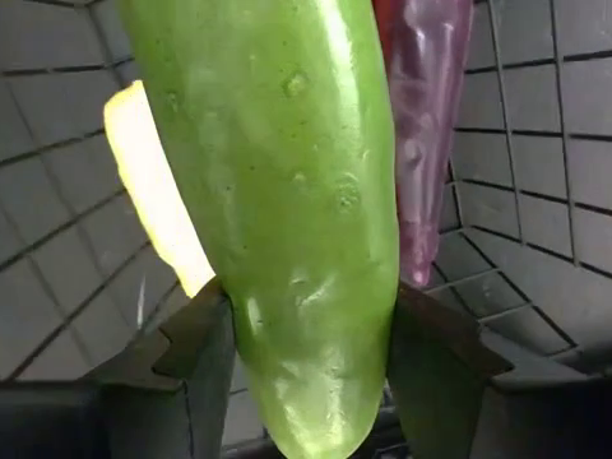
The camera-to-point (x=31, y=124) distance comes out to 20.6 centimetres.
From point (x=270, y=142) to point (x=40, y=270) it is 22.3 centimetres.
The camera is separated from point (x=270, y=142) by 7.3 centimetres.
